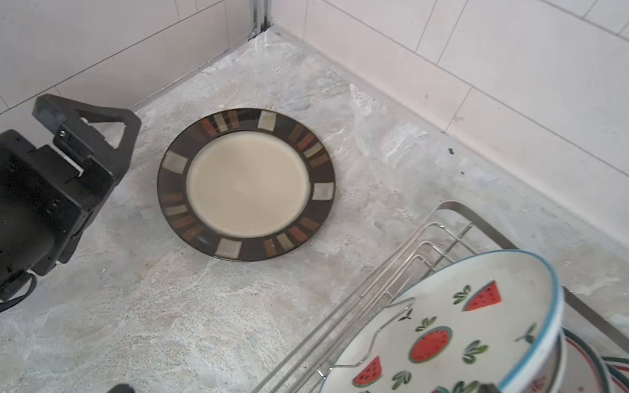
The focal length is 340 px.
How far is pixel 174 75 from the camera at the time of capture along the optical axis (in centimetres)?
58.7

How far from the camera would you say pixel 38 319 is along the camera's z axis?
343 millimetres

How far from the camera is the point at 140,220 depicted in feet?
1.355

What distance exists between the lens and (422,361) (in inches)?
9.72

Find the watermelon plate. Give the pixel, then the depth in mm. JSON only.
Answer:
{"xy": [437, 351], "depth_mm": 244}

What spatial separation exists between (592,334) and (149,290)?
0.509 meters

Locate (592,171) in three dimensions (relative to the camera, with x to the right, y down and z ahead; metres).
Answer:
(0.364, -0.030, 0.472)

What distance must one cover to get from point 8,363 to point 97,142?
0.874 ft

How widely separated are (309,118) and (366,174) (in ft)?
0.401

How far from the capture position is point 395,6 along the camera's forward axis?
0.504m

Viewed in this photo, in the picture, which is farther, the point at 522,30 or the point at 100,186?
the point at 522,30

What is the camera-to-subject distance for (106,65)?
0.490m

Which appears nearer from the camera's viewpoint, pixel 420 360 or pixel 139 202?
pixel 420 360

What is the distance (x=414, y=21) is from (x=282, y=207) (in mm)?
312

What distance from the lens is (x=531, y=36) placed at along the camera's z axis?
1.403ft

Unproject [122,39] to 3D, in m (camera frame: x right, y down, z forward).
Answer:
(-0.278, -0.211, 0.486)

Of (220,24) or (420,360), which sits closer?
(420,360)

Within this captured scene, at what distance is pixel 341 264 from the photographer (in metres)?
0.415
